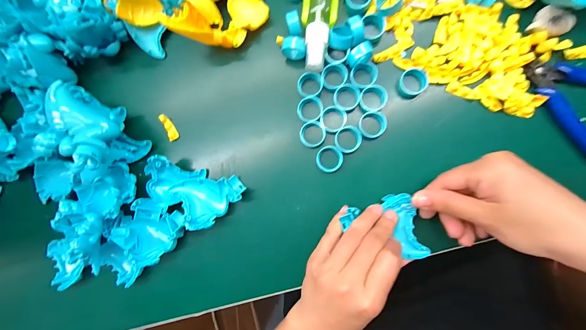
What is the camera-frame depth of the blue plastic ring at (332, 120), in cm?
26.3
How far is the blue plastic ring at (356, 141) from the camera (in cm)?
26.0
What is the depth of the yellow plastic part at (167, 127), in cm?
28.9
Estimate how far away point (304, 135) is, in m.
0.26
